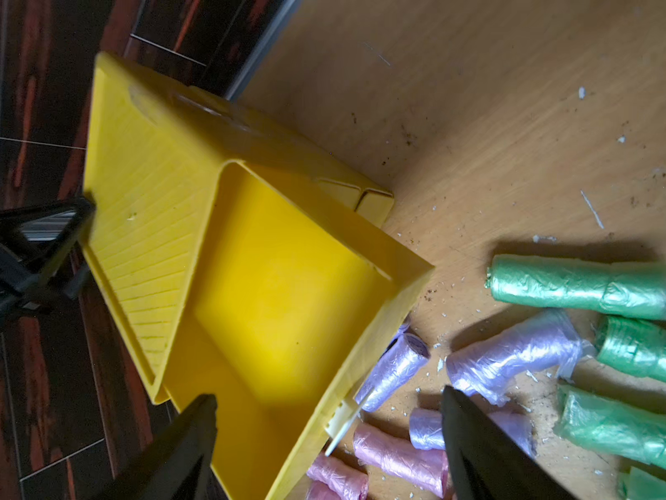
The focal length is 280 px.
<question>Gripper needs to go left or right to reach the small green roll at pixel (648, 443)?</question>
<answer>right</answer>
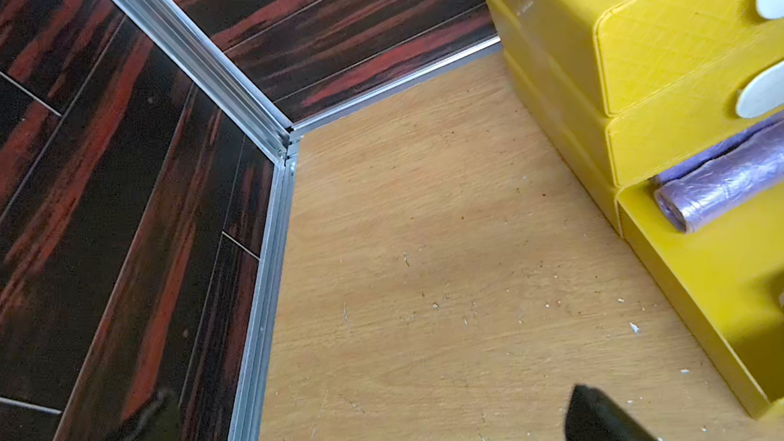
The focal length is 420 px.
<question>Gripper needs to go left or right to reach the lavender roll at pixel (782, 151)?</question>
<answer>right</answer>
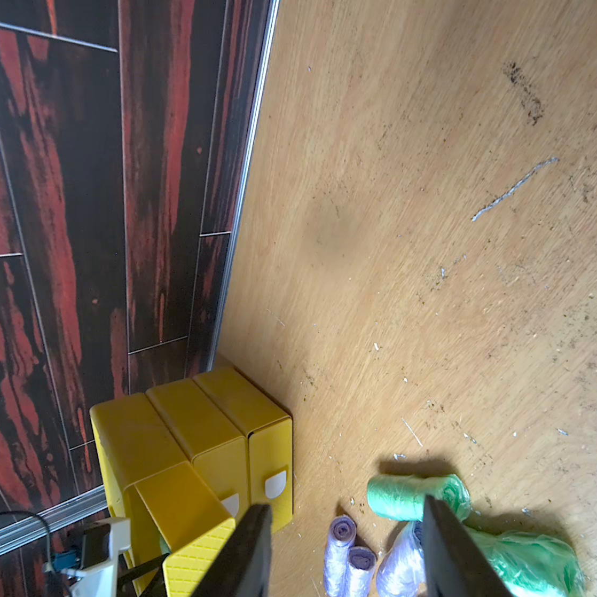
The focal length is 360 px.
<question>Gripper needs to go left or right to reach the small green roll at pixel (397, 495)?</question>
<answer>right</answer>
